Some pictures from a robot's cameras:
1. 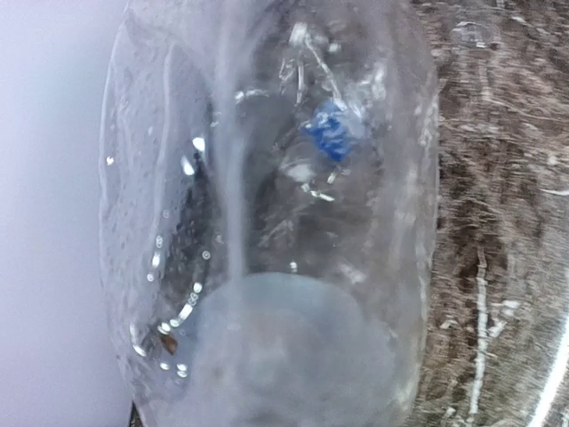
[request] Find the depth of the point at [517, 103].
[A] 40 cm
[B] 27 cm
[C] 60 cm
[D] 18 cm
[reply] B
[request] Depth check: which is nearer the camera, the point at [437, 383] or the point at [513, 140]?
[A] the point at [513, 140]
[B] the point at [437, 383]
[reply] B
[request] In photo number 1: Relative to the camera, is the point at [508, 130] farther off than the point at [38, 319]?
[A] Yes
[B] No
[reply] B
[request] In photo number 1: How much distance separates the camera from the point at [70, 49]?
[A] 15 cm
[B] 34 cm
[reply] B
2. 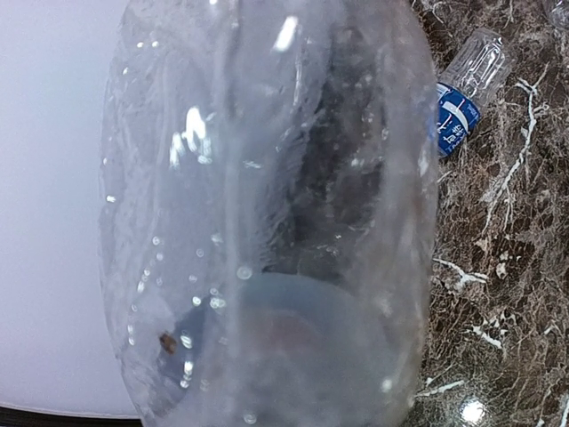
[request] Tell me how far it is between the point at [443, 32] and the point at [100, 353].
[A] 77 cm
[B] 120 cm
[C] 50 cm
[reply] A
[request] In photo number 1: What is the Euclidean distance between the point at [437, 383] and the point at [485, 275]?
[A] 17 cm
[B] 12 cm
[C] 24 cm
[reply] C
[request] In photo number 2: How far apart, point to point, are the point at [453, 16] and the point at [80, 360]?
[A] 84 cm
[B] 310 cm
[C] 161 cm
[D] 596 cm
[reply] A
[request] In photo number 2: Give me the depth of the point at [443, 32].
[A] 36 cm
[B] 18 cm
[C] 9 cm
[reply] A
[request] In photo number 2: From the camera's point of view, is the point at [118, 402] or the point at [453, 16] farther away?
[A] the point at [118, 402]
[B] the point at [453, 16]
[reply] B
